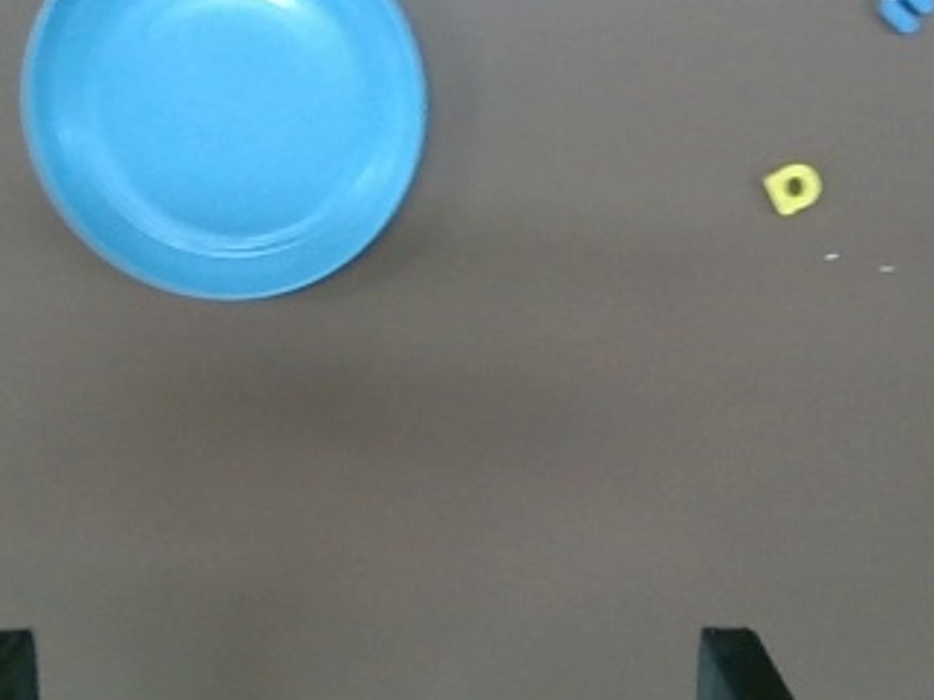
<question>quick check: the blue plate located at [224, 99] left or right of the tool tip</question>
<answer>left</answer>
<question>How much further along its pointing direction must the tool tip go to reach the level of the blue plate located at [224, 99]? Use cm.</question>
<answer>41.7cm</answer>
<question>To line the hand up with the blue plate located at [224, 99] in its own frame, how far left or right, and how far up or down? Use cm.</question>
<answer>left: 10.2cm and up: 9.2cm</answer>
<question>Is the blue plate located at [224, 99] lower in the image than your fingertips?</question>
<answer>no</answer>
